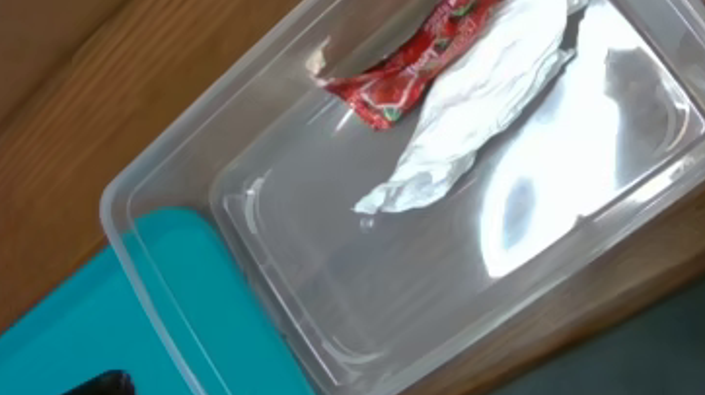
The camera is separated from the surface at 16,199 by 56.8 cm.
